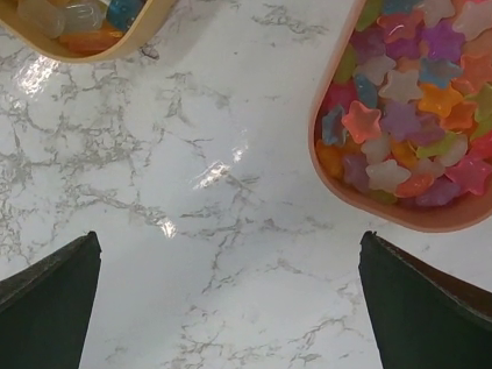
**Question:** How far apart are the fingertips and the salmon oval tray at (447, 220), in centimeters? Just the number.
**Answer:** 13.1

